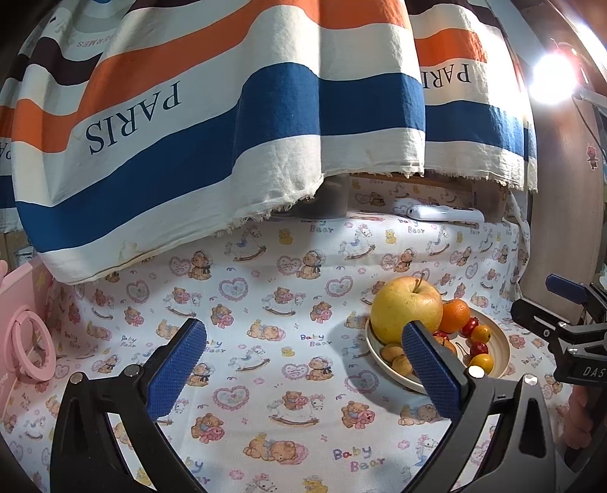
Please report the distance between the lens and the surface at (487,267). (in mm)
339 mm

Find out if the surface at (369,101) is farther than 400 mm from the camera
Nope

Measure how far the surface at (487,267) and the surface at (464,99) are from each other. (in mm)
302 mm

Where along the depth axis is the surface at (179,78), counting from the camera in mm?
169 mm

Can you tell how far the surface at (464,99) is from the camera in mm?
218 mm

